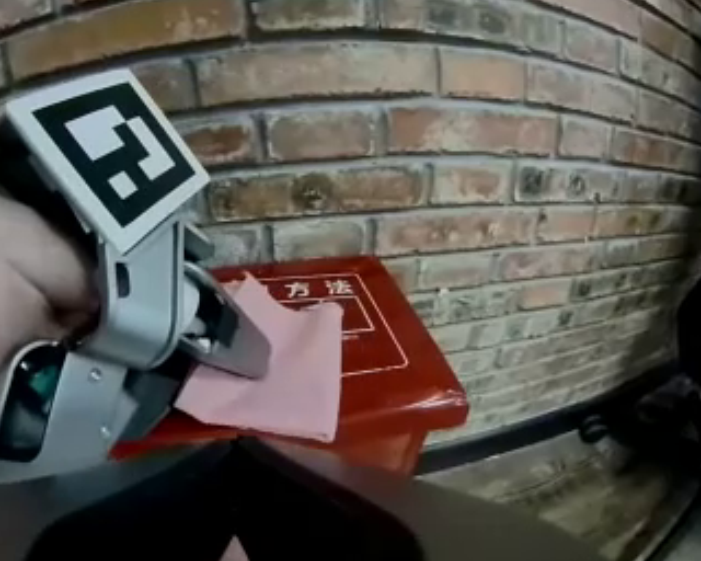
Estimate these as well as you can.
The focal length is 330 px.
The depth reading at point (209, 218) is 32 centimetres.
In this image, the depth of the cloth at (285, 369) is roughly 22 centimetres.
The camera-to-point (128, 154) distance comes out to 10 centimetres.
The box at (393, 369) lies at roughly 24 centimetres from the camera.
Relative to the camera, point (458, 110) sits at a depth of 35 centimetres.
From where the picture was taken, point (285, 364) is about 22 centimetres away.
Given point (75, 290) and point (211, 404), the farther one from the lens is point (211, 404).
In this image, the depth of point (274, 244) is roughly 36 centimetres.
